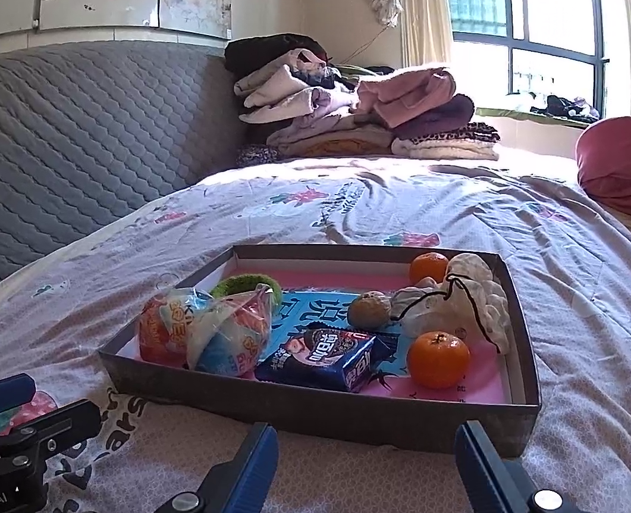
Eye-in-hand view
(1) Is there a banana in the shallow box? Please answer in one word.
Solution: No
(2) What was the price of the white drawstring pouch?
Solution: The price of the pouch cannot be determined from the photo.
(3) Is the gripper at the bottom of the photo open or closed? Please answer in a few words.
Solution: The gripper is open.
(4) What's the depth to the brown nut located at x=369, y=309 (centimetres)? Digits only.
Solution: 27.0
